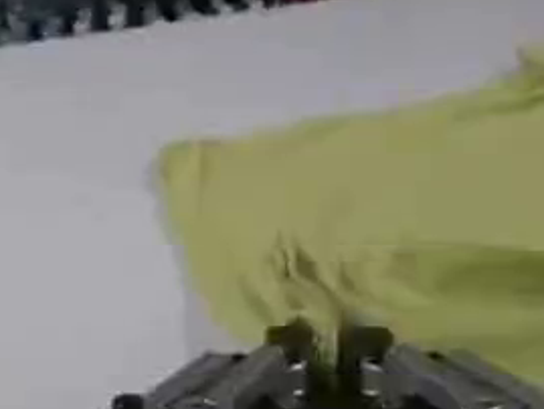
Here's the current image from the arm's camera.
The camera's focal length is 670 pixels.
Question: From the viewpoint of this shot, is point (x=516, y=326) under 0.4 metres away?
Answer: yes

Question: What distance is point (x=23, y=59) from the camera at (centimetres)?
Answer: 62.7 centimetres

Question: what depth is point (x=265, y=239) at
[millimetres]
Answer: 352 millimetres

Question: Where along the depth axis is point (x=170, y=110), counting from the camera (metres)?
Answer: 0.508 metres

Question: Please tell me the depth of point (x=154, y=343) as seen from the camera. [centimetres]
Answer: 30.3 centimetres

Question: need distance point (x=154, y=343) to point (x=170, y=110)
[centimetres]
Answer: 24.6 centimetres

